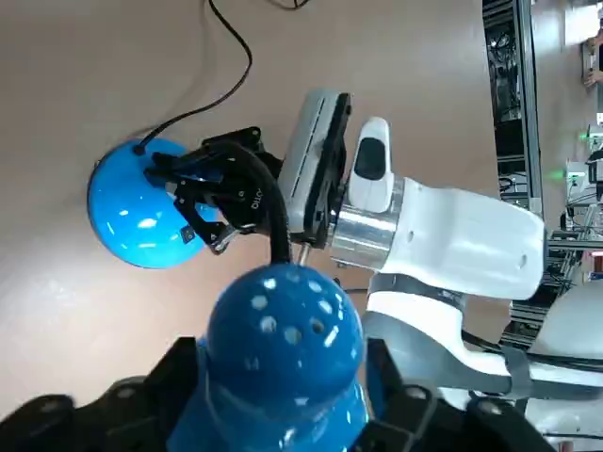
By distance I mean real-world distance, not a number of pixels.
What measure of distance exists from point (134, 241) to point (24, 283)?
0.096 metres

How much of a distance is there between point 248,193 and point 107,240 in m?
0.155

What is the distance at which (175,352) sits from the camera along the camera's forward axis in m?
0.129

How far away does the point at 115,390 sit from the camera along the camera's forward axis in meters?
0.102

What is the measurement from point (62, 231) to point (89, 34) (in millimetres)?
192

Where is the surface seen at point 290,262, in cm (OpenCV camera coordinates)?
(-0.5, 1.2, 14.6)

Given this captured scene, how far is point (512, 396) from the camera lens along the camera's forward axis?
1.150ft

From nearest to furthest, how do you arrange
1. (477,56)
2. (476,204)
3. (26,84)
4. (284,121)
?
(476,204), (26,84), (284,121), (477,56)

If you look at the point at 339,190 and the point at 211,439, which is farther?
the point at 339,190

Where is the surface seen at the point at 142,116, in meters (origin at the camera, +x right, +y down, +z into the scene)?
(-0.171, -0.123, 0.387)

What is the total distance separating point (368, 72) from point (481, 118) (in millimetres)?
614

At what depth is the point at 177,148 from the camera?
0.403 metres

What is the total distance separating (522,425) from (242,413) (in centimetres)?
7.5

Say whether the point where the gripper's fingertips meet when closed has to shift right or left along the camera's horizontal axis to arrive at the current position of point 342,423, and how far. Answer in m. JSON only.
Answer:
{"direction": "right", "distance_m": 0.022}

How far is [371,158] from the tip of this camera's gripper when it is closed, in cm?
17.3

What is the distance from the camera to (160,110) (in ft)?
1.317

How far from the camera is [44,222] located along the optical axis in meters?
0.326

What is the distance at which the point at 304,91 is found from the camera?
565 mm

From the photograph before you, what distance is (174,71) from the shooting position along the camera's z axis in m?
0.413

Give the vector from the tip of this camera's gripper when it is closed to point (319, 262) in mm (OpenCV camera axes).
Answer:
(35, 0, 437)

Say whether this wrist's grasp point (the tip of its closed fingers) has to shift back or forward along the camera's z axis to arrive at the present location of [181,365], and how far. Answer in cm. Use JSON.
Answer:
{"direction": "back", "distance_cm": 3.2}

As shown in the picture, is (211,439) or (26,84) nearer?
(211,439)

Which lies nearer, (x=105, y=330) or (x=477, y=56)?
(x=105, y=330)

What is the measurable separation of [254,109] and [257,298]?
16.83 inches

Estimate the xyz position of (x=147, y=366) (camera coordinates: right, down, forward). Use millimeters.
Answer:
(-170, 148, 396)

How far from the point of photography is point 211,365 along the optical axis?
11.4 centimetres

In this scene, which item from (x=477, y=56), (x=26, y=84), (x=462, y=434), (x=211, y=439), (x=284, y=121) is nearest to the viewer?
(x=462, y=434)
